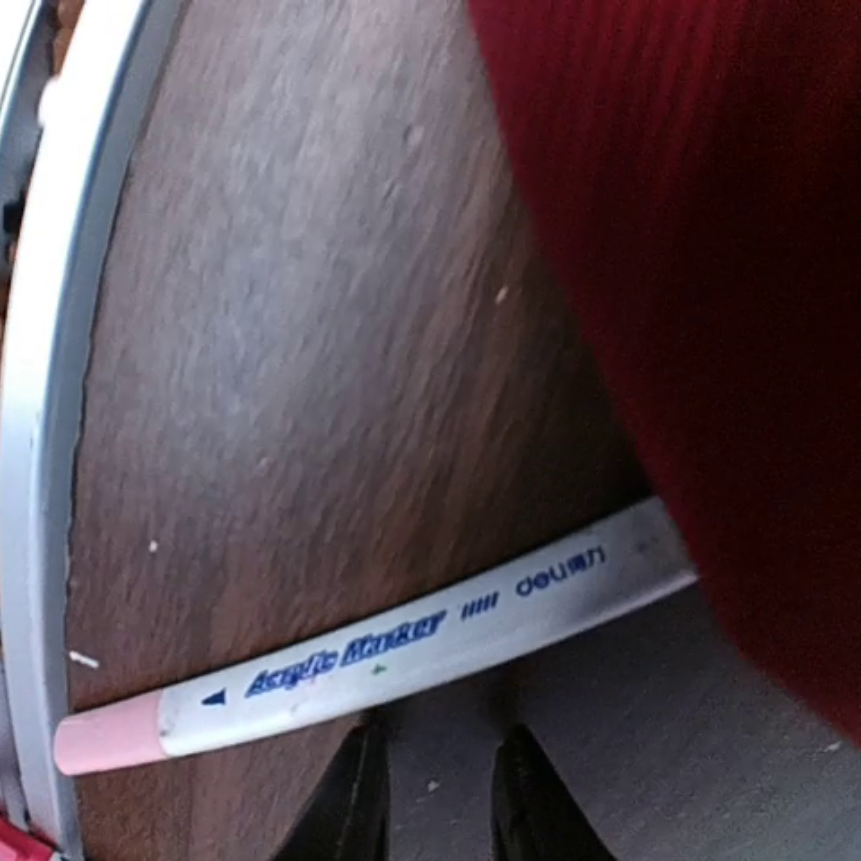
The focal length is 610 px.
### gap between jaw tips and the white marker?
2.6 cm

